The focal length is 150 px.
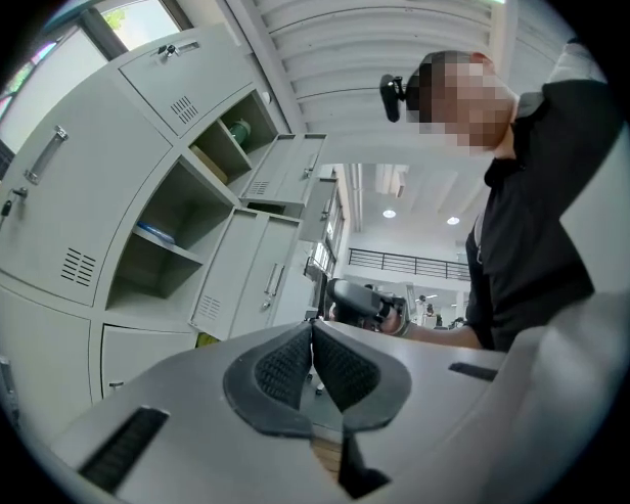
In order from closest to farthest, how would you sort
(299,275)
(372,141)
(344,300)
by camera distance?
(344,300) < (299,275) < (372,141)

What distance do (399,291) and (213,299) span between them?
1.609ft

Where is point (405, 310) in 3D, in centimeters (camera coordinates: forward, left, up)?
(22.3, -14.8, -9.5)

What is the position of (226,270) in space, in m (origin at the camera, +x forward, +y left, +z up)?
(0.438, 0.275, -0.058)

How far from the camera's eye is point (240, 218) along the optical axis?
499mm

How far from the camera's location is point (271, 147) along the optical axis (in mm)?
613

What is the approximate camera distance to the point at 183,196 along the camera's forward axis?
56.8cm

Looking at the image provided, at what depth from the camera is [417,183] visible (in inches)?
149.52

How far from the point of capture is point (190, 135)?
29.0 centimetres

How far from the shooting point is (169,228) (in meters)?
0.57

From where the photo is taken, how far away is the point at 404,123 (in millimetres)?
1184

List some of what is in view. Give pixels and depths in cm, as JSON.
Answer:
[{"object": "locker door", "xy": [253, 277], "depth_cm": 43.4}]

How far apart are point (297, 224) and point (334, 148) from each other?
1474 mm

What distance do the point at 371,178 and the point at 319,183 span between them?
414.6cm

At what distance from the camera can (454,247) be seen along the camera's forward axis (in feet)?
16.50

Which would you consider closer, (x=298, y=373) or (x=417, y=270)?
(x=298, y=373)

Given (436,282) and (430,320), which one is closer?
(430,320)

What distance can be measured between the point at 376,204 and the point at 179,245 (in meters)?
5.60
